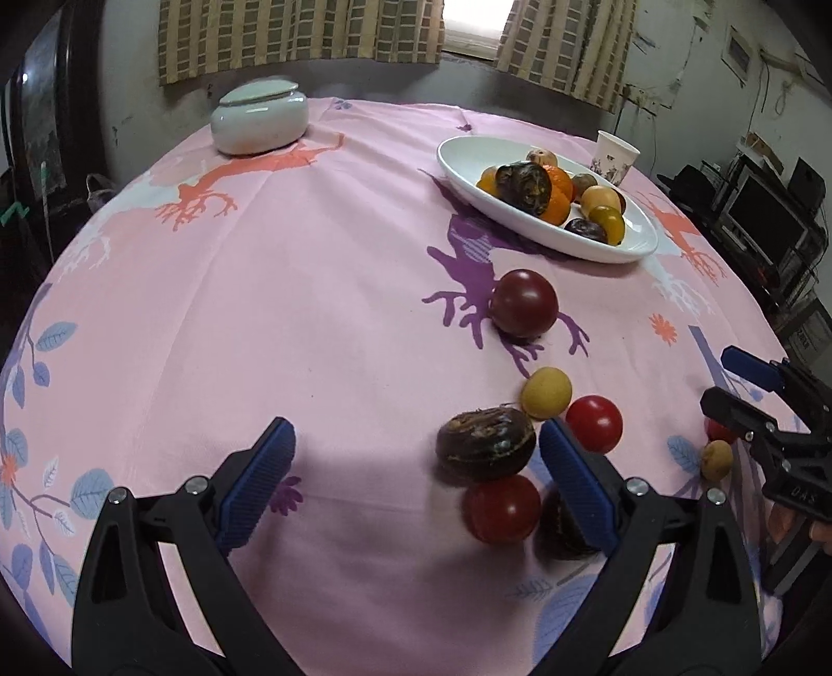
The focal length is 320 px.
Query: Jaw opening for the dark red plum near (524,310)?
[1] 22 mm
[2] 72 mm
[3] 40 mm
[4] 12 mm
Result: [3] 40 mm
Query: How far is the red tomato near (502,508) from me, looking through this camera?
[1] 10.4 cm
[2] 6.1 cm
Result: [1] 10.4 cm
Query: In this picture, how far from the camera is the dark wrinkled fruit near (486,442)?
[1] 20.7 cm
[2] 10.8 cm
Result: [2] 10.8 cm
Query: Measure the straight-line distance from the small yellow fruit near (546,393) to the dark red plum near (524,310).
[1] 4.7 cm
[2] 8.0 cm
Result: [1] 4.7 cm
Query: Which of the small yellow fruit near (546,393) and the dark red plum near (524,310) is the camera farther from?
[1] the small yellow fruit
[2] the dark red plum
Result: [2] the dark red plum
